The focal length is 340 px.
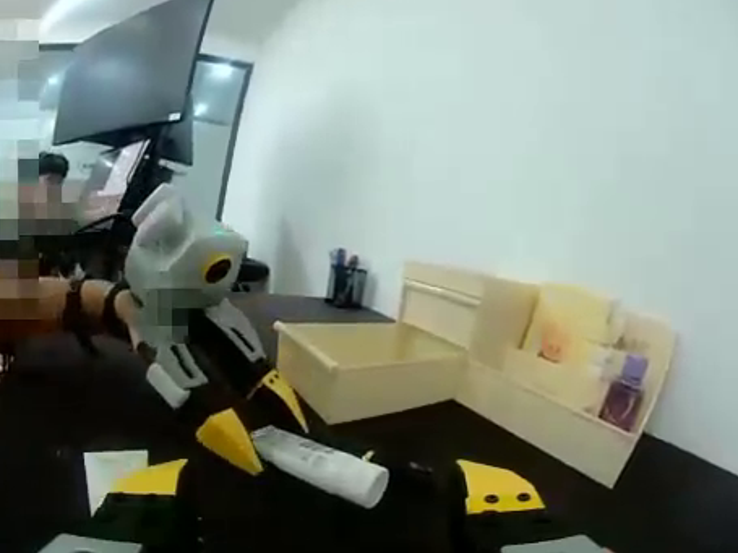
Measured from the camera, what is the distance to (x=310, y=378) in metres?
0.300

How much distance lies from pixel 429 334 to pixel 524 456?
19.8 cm

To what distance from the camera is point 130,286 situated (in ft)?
0.648

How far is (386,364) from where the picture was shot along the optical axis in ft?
0.981

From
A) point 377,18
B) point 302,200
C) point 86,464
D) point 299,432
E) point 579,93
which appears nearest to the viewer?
point 86,464

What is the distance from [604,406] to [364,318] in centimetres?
54.5

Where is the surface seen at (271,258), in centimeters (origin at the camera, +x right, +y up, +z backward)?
(-42.8, 8.3, -147.8)

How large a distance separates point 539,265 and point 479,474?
0.495 metres

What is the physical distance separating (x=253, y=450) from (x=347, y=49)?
51.98 inches

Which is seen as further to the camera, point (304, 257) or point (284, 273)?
point (284, 273)

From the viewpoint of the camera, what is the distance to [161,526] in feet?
0.181

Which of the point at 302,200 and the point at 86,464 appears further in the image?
the point at 302,200

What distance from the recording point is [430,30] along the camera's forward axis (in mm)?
739

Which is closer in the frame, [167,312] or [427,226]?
[167,312]

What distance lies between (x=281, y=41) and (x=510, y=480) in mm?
2378

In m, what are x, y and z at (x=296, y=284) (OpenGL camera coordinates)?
(-0.270, -0.029, -1.256)

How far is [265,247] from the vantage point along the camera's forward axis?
1.562 metres

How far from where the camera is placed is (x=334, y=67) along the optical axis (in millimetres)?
1150

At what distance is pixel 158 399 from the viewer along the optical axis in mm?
240

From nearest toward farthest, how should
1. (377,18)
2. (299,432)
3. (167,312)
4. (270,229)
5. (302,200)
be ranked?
(167,312) → (299,432) → (377,18) → (302,200) → (270,229)

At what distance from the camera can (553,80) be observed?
478 millimetres

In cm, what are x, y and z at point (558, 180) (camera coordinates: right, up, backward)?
(31.3, 16.1, -48.7)

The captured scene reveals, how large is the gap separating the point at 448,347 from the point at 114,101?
0.891m
